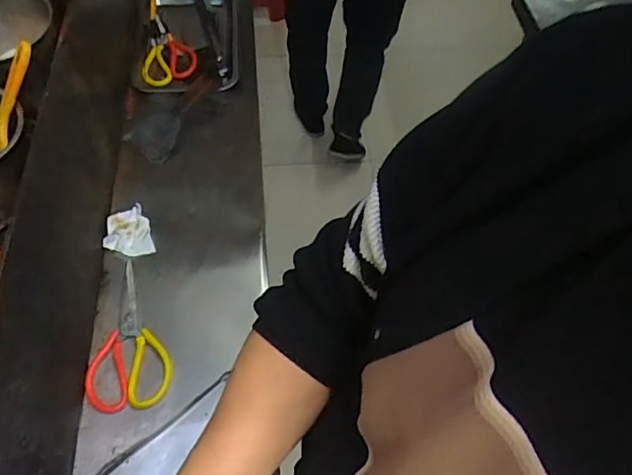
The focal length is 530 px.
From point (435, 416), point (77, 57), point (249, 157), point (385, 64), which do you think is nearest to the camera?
point (435, 416)

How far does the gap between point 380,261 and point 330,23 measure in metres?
1.417

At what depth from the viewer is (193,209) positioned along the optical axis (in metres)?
0.890

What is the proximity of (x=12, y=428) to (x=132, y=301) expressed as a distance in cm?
27.1

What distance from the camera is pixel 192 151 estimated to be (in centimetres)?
93.6

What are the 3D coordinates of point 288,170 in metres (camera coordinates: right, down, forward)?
(-0.098, -0.237, 1.877)

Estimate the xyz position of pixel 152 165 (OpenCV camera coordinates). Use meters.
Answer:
(-0.281, -0.124, 0.914)

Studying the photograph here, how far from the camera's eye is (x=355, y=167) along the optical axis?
1933 millimetres

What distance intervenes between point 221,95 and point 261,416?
2.290 feet

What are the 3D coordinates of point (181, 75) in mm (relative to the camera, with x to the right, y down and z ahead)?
(-263, -315, 1039)

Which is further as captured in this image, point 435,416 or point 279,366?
point 279,366

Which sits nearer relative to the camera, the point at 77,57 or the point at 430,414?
the point at 430,414

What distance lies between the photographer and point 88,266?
2.487 ft

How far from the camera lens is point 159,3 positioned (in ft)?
3.855

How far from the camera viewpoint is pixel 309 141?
7.518 feet

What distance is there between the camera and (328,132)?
7.421 feet

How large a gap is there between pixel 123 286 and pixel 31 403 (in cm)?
25.0

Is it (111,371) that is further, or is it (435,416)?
(111,371)

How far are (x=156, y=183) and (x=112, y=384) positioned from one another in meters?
0.341

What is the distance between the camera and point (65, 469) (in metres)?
0.628

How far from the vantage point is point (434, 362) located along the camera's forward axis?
27.3 centimetres

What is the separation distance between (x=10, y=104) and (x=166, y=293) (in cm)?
32.5

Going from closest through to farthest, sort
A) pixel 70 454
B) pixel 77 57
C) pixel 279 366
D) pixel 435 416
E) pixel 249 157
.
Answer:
1. pixel 435 416
2. pixel 279 366
3. pixel 70 454
4. pixel 77 57
5. pixel 249 157
